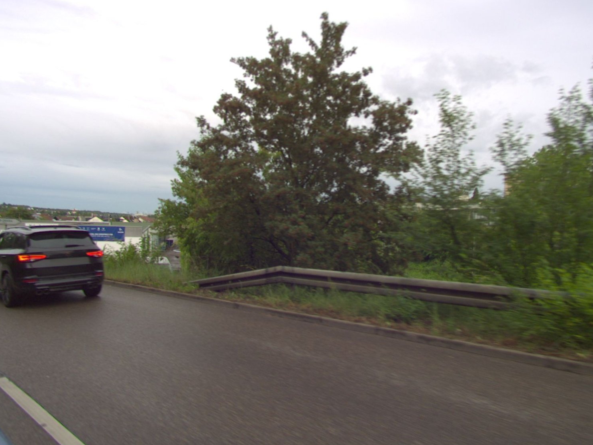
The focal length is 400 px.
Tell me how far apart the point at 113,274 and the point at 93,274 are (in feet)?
1.10

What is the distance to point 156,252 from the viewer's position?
13.3 meters

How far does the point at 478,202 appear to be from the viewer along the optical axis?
6.21 m

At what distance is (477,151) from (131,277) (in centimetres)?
676

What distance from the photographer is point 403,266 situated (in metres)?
10.9

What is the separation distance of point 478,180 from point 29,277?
7.82 m

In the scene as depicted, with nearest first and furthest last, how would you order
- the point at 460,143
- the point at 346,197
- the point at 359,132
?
1. the point at 460,143
2. the point at 359,132
3. the point at 346,197

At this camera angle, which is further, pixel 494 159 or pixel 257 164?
pixel 257 164

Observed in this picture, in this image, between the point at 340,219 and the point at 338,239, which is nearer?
the point at 338,239

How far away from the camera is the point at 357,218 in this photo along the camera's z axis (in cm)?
1113

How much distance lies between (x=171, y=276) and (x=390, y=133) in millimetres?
6578

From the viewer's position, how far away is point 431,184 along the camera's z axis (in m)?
6.49

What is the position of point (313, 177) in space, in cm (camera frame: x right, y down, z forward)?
(50, -129, 1161)

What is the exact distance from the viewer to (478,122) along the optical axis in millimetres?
6349

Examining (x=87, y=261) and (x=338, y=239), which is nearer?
(x=87, y=261)

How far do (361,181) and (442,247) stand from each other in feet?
9.21

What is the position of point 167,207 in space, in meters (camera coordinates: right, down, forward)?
(-6.17, -0.70, 18.96)

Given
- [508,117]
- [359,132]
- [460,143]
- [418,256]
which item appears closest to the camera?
[508,117]

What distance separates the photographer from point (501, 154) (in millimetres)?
6595

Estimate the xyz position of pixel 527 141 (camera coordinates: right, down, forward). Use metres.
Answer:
(3.55, -1.21, 6.16)

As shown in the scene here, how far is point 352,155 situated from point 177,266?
5.63 metres

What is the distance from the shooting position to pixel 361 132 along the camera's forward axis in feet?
28.8

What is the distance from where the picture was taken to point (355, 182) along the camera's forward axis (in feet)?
30.1
